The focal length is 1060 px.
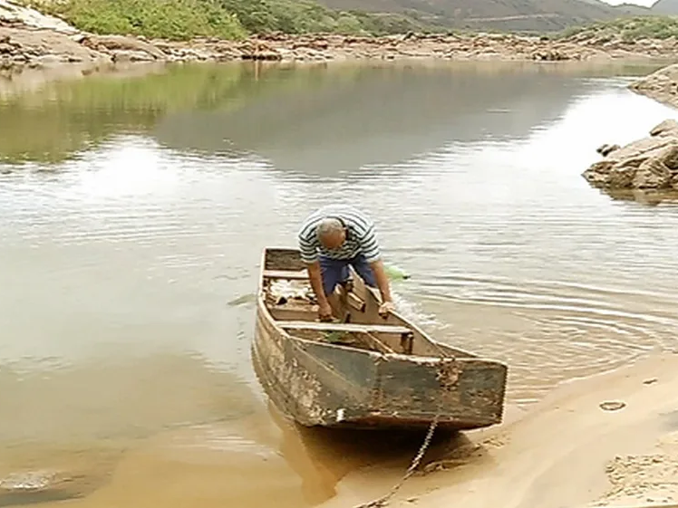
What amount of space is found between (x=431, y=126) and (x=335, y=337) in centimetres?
2217

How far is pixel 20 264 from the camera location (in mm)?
12888

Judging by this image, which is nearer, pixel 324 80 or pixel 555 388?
pixel 555 388

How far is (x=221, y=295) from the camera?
1184 cm

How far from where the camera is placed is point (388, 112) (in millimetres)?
33271

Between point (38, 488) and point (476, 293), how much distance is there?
611 cm

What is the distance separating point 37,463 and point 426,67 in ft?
191

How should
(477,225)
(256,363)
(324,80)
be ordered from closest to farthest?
(256,363) < (477,225) < (324,80)

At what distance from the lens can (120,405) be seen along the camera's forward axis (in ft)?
28.5

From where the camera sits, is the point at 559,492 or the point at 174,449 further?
the point at 174,449

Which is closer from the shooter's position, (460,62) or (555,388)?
(555,388)

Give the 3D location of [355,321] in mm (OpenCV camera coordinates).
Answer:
(142, 574, 8984)

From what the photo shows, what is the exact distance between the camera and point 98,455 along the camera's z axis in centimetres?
768

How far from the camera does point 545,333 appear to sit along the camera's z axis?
1054 centimetres

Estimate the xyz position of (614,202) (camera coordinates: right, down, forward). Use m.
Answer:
(4.74, -0.89, 18.29)

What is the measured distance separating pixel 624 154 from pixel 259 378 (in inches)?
564

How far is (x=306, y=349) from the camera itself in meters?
7.31

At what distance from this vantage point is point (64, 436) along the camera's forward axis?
805 centimetres

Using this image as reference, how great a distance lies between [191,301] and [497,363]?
554 cm

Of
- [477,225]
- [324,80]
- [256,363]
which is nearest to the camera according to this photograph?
[256,363]

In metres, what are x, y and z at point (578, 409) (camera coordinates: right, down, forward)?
(1.86, 1.21, 8.24)

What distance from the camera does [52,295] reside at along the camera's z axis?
1162cm

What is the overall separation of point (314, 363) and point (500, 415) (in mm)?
1289
